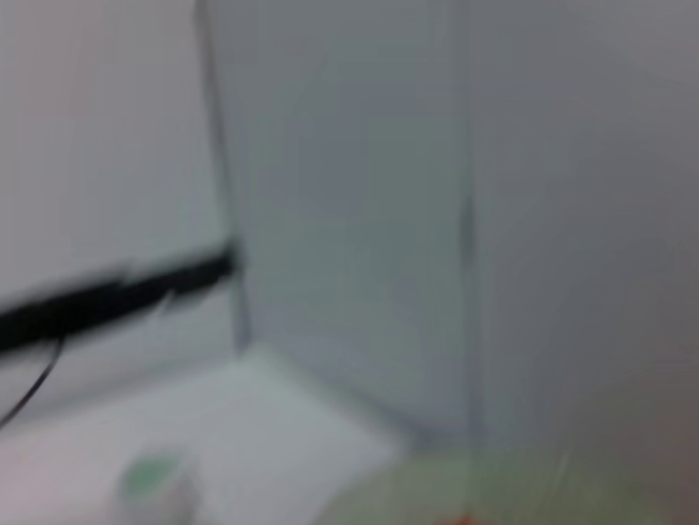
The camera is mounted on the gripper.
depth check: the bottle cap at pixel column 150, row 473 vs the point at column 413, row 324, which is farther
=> Farther: the point at column 413, row 324
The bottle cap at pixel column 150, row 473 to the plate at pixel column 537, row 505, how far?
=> Around 30.9 cm, point to point.
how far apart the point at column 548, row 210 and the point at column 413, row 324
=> 19.4 cm
